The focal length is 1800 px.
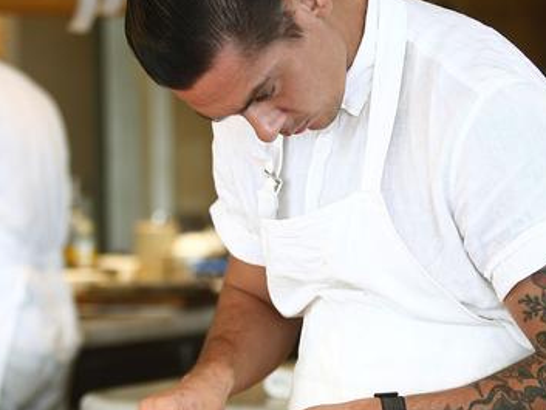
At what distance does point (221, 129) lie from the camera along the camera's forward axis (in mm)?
2657

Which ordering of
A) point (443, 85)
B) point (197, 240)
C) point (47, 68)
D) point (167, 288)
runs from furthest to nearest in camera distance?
1. point (47, 68)
2. point (197, 240)
3. point (167, 288)
4. point (443, 85)

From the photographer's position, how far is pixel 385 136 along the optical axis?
2.41 metres

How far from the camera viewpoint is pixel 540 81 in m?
2.32

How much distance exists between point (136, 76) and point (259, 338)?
22.9 feet

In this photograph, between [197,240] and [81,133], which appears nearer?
[197,240]

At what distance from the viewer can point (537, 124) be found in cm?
227

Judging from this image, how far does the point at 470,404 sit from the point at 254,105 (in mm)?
471

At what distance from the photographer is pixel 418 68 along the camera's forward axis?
7.89 feet

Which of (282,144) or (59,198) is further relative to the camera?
(59,198)

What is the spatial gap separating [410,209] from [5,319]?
2.80 m

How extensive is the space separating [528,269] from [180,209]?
24.1 feet

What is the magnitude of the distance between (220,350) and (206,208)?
22.1ft

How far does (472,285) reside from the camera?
2.41 m

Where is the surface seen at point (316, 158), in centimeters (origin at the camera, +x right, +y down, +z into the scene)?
(6, -6, 250)

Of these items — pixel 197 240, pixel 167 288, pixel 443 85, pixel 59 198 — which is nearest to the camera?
pixel 443 85

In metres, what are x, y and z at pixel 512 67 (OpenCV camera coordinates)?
(0.31, -0.18, 2.32)

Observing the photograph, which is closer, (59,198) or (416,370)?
(416,370)

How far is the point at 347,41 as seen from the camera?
2411mm

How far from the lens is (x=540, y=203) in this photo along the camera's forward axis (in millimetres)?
2246

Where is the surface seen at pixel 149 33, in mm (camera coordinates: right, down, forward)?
(-156, -217, 2280)

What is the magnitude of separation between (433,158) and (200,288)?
3.89 m

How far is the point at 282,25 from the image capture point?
230 centimetres
